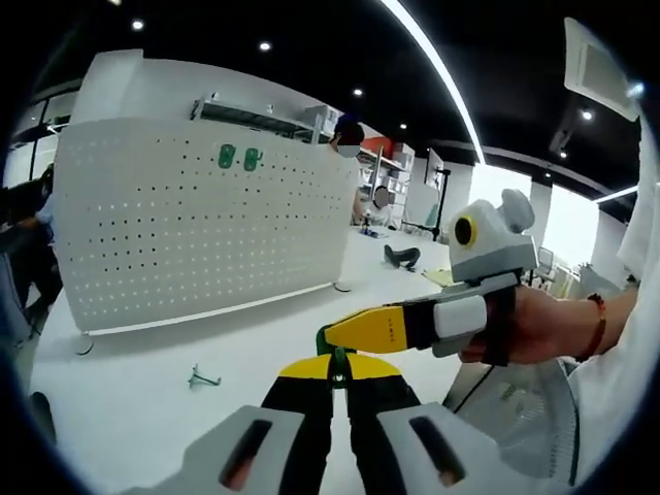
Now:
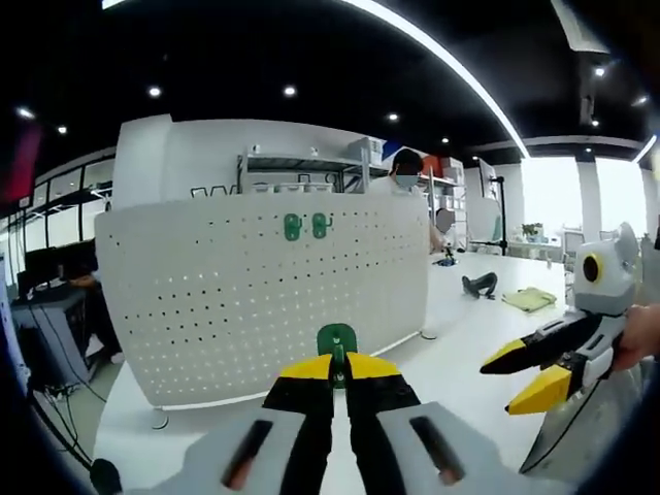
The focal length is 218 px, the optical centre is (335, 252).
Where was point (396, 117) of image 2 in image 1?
[361, 93]
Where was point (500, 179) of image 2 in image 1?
[446, 172]
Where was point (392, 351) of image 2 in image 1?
[304, 295]
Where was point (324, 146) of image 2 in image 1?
[282, 107]
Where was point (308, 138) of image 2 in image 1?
[270, 98]
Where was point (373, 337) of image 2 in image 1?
[288, 280]
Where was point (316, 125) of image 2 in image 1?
[280, 84]
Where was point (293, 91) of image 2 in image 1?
[269, 47]
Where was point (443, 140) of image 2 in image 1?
[402, 126]
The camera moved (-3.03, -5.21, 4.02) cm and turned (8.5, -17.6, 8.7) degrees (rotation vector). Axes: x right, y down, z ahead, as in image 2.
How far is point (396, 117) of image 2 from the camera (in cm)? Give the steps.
Match in image 1: (361, 93)
Lens distortion: too large to triangulate
Depth by eye ≈ 313.6 cm
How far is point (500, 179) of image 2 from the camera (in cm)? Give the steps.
Match in image 1: (446, 172)
Lens distortion: too large to triangulate
Depth by eye ≈ 153.6 cm
